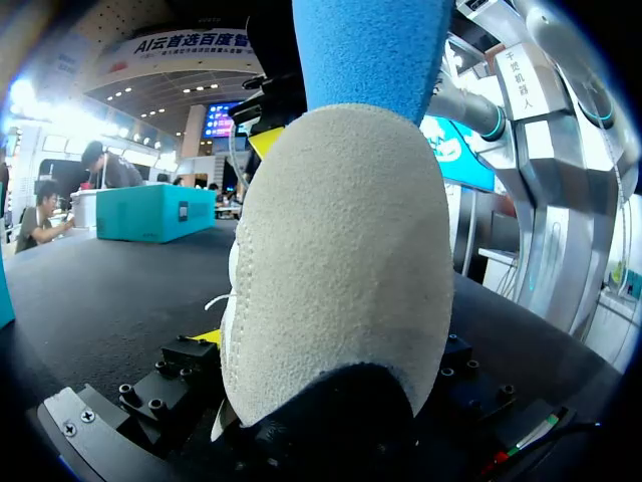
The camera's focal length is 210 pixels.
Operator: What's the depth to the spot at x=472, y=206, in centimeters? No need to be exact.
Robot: Roughly 157cm
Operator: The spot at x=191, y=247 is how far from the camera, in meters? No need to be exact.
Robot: Roughly 0.40m
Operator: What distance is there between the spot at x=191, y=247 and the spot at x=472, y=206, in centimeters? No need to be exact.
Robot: Roughly 210cm
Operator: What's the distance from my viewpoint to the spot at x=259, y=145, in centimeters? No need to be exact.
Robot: Roughly 16cm
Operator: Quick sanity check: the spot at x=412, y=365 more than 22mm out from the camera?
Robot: Yep
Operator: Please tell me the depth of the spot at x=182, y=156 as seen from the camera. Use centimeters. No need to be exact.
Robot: Roughly 484cm
